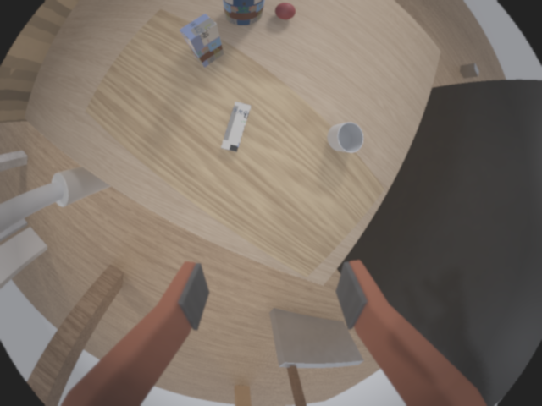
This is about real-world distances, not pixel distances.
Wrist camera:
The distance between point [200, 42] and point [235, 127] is 6.1 in.
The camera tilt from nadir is 19°.
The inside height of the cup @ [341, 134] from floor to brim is 1.6 in.
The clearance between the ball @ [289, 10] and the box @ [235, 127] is 7.9 in.
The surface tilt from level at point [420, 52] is 0°.
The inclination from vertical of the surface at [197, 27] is 90°.
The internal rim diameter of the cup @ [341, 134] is 2.0 in.
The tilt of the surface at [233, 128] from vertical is 90°.
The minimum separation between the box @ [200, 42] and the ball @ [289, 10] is 5.2 in.
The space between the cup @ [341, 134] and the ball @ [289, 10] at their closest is 9.4 in.
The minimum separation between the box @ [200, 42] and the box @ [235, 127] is 3.7 in.
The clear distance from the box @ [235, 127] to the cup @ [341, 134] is 5.9 in.
